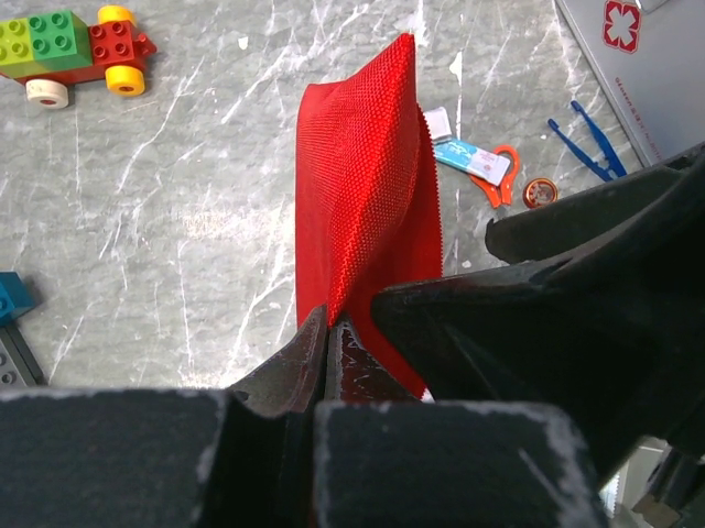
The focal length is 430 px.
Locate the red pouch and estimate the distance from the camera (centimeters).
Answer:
(358,198), 12.0 centimeters

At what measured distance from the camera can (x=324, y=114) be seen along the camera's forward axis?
149mm

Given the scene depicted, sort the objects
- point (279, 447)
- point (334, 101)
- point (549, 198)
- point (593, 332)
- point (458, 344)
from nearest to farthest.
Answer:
point (279, 447) → point (593, 332) → point (458, 344) → point (334, 101) → point (549, 198)

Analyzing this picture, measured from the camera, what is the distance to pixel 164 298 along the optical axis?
35.0 centimetres

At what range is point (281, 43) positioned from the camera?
0.353 metres

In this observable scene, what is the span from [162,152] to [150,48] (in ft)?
0.264

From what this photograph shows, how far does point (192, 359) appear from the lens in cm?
34.9

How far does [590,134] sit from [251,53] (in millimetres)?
286

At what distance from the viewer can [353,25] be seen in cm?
35.3

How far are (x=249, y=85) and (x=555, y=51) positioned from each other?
25.3 centimetres

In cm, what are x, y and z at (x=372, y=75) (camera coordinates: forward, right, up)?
(12.6, 0.6, 5.6)

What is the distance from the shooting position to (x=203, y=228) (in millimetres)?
351

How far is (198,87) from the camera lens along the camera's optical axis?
35.3 cm

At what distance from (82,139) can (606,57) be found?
42.3 centimetres

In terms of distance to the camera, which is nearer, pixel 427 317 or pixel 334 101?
pixel 427 317

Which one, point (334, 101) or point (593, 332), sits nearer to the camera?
point (593, 332)

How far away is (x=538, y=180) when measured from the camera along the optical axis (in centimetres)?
34.0

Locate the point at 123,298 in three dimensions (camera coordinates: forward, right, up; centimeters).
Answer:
(35.0, -18.6, -2.6)
